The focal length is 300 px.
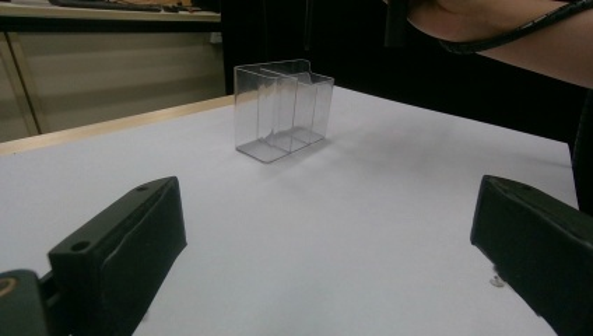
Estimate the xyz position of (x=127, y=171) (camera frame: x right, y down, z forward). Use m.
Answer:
(-0.175, 0.003, 0.314)

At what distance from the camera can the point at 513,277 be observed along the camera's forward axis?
0.248 feet

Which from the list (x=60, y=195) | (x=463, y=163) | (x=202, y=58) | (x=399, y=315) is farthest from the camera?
(x=202, y=58)

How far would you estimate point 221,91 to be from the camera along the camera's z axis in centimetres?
191.4

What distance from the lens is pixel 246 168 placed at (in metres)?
0.34

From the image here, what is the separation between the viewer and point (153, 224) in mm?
74

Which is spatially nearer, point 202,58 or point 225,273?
point 225,273

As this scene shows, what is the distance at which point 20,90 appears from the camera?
1137 mm

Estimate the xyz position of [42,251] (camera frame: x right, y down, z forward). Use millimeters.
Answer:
(-177, 58, 209)

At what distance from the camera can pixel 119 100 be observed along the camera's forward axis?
4.720 ft

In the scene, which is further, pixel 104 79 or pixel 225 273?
pixel 104 79

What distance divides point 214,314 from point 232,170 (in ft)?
0.59

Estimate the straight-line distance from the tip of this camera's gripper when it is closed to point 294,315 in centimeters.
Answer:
11.0

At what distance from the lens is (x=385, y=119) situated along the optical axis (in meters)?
0.54

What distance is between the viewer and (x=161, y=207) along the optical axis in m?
0.08

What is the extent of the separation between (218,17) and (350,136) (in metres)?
1.42

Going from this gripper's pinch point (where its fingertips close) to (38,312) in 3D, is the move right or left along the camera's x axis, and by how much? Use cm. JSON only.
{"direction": "left", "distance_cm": 4.9}

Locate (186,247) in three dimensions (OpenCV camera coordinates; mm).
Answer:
(-83, 59, 229)

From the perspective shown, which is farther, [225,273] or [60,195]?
[60,195]

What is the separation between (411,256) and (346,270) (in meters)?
0.06

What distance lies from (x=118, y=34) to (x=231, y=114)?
1.11 meters

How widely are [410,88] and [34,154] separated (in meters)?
0.89

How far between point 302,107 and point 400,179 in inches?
5.68

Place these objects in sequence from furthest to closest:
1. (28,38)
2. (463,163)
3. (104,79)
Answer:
(104,79) > (28,38) > (463,163)

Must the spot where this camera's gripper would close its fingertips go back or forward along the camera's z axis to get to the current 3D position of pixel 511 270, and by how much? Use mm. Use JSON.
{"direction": "back", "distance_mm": 37}

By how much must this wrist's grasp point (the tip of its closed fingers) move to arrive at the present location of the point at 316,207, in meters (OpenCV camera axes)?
(0.009, 0.030, 0.176)

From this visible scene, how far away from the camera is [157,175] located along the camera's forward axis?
0.31 metres
